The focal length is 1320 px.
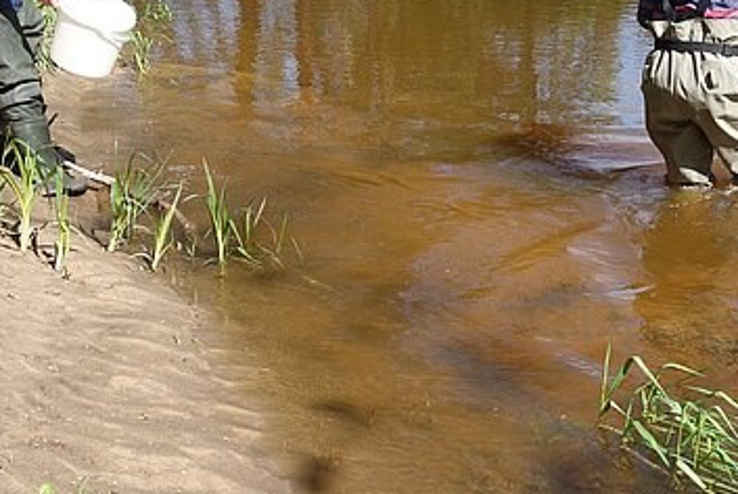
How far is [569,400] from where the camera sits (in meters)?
4.59

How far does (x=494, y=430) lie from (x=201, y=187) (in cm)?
299

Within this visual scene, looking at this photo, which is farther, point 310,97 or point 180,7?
point 180,7

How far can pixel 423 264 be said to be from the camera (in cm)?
593

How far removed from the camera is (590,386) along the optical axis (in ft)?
15.5

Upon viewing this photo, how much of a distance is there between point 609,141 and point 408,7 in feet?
16.9

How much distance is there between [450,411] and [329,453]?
54 centimetres

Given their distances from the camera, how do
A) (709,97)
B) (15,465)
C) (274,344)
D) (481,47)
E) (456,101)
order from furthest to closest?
1. (481,47)
2. (456,101)
3. (709,97)
4. (274,344)
5. (15,465)

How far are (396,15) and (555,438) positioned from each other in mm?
8449

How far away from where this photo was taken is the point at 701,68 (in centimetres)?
607

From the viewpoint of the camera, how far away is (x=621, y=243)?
6.20 m

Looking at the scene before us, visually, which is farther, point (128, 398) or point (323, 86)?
point (323, 86)

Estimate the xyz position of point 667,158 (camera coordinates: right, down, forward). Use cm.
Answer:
(153, -45, 666)

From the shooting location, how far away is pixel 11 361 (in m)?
4.23

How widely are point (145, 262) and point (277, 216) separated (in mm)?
979

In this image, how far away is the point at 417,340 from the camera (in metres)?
5.11

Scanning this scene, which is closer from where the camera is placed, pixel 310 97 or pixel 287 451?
pixel 287 451

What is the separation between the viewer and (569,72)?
32.3ft

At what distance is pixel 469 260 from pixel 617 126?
271 cm

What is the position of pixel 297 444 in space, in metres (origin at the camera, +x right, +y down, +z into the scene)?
(-0.22, 0.61, 4.17)

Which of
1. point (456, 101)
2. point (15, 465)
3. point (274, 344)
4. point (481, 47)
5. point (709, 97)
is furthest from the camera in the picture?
point (481, 47)

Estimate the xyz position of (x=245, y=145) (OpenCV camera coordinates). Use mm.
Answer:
(-721, -598, 7775)

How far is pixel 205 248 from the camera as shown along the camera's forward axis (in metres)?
5.93
